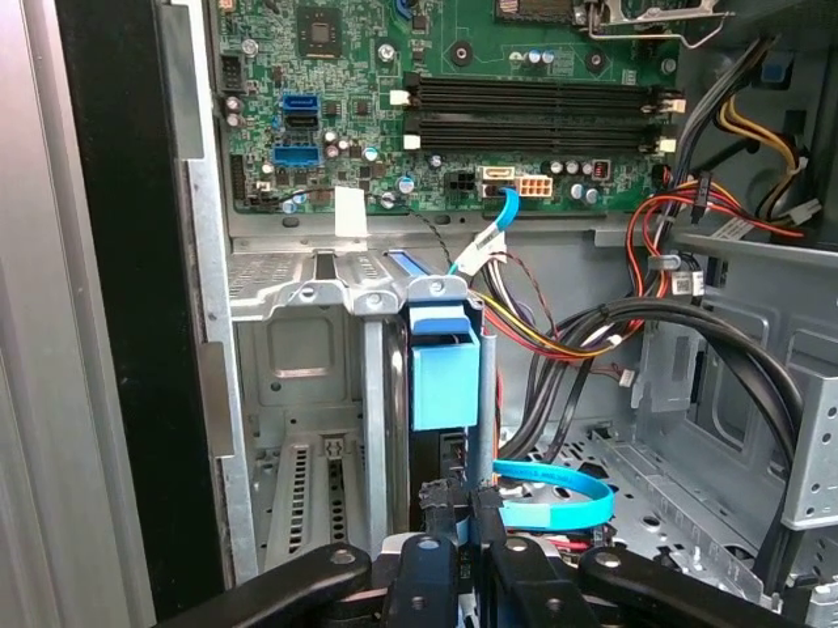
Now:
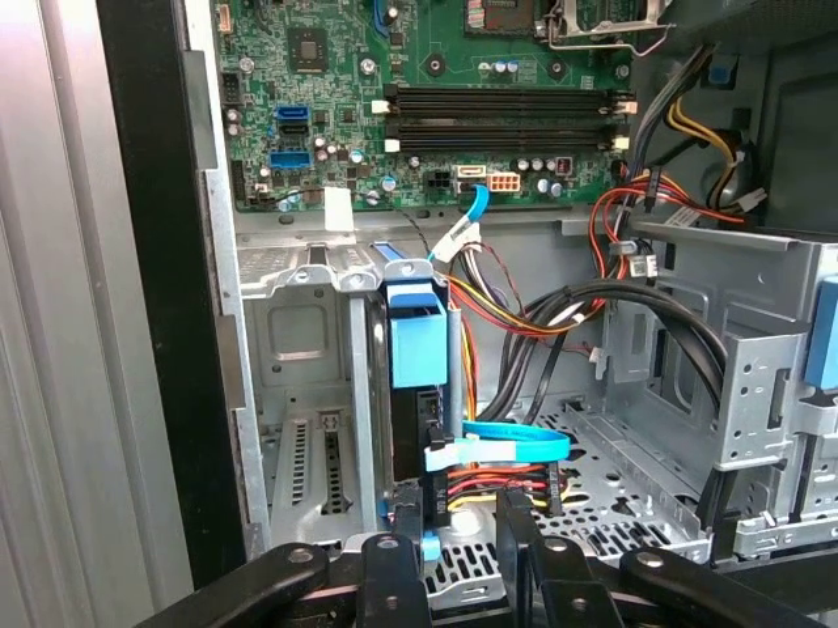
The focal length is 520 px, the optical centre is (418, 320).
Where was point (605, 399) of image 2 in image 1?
[635, 426]
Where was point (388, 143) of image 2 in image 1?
[407, 139]
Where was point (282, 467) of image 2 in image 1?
[279, 500]
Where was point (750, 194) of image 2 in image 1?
[803, 205]
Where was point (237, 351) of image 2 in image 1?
[224, 386]
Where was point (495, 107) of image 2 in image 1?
[527, 102]
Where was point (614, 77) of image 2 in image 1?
[659, 73]
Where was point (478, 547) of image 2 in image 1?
hidden
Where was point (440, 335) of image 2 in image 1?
[471, 368]
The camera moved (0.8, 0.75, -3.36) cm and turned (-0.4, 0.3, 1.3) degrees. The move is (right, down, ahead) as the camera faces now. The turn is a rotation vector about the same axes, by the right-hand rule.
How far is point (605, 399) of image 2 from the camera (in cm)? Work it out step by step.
Match in image 1: (635, 426)
Lens distortion: small
With the camera's turn undone = (635, 426) rotated by (0.4, -0.3, -1.3) degrees = (634, 417)
Disparity in x = 634 − 605 = 29 px
Pixels from centre = 634 − 418 = 216 px
Depth = (focal length × move right − pixels from centre × move ahead) ÷ disparity = (520 × 0.8 − 216 × (-3.36)) ÷ 29 = (416 − (-725.76)) ÷ 29 = 1141.76 ÷ 29 = 39.4 cm
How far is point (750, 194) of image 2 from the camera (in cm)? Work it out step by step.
Match in image 1: (803, 205)
Lens distortion: small
With the camera's turn undone = (803, 205) rotated by (0.4, -0.3, -1.3) degrees = (797, 193)
Disparity in x = 797 − 750 = 47 px
Pixels from centre = 797 − 418 = 379 px
Depth = (focal length × move right − pixels from centre × move ahead) ÷ disparity = (520 × 0.8 − 379 × (-3.36)) ÷ 47 = (416 − (-1273.44)) ÷ 47 = 1689.44 ÷ 47 = 35.9 cm
